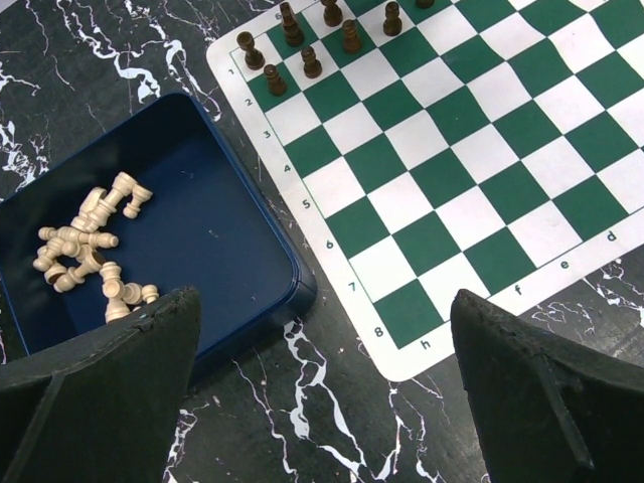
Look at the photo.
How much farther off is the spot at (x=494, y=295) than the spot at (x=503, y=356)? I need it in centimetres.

19.6

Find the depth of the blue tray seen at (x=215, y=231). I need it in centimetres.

34.9

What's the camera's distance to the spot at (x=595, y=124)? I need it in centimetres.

31.5

